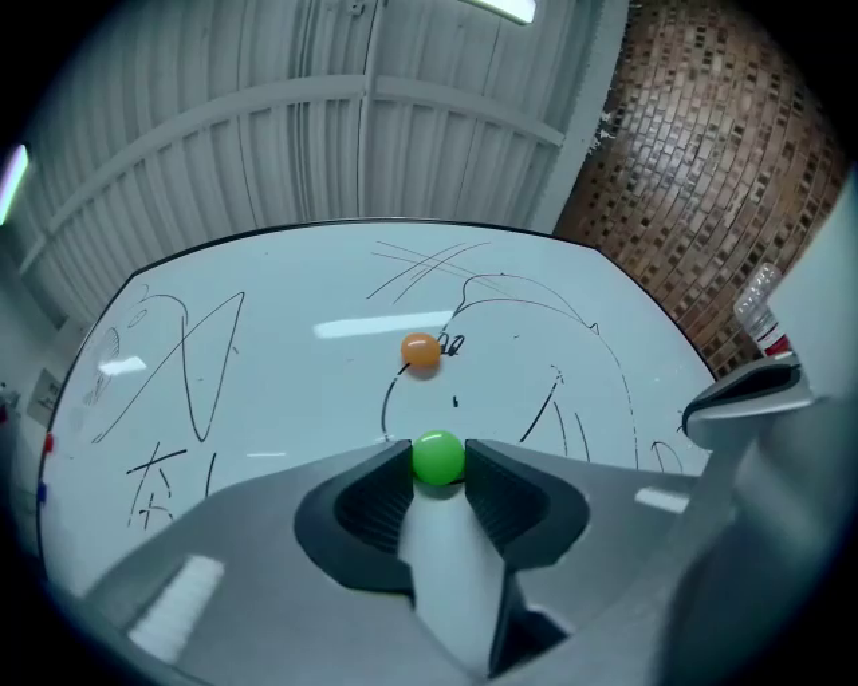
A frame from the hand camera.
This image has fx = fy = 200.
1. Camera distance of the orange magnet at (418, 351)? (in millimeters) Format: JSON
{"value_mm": 142}
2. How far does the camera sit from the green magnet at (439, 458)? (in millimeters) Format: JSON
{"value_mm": 110}
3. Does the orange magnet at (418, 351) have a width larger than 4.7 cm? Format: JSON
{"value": false}
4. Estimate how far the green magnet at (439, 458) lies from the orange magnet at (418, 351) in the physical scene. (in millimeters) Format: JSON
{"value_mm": 72}
